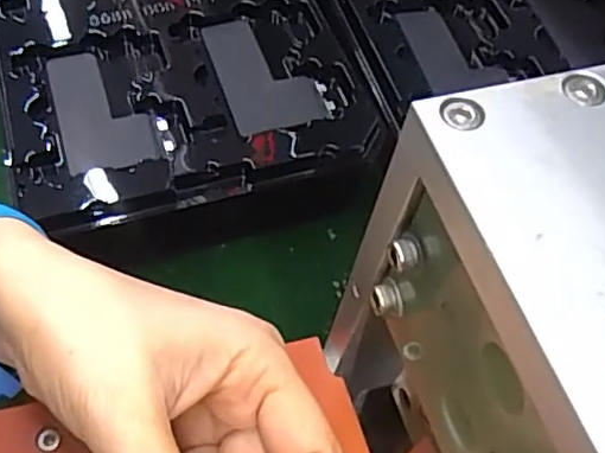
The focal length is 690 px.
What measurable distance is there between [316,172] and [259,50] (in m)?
0.098

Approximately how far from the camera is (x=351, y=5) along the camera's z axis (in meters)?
0.484

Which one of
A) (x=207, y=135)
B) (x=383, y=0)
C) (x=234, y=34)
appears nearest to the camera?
(x=207, y=135)

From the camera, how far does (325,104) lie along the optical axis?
0.422 metres

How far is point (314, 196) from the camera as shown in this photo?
409mm

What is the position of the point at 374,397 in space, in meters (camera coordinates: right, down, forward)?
(0.026, 0.063, 0.260)

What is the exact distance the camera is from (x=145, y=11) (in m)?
0.438

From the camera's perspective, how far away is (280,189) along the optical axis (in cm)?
39.5

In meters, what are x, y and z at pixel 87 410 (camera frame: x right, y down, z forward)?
(-0.057, 0.049, 0.176)

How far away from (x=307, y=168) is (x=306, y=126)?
0.028m

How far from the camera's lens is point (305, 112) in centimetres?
41.6

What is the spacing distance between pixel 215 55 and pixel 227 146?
0.078 meters

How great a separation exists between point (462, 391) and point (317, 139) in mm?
244

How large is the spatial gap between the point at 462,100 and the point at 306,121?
25.0cm

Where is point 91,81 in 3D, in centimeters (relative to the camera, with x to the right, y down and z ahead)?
(-13.0, -9.0, 40.9)

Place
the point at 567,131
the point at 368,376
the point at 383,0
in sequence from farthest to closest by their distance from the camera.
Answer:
the point at 383,0
the point at 368,376
the point at 567,131

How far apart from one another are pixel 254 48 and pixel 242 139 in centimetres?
7.8

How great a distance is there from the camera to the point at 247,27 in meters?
0.444

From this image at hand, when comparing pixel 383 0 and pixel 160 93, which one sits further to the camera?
pixel 383 0

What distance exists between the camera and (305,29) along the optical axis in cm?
44.5

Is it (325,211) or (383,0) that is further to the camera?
(383,0)

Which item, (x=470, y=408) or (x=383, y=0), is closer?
(x=470, y=408)

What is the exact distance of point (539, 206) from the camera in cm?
14.9
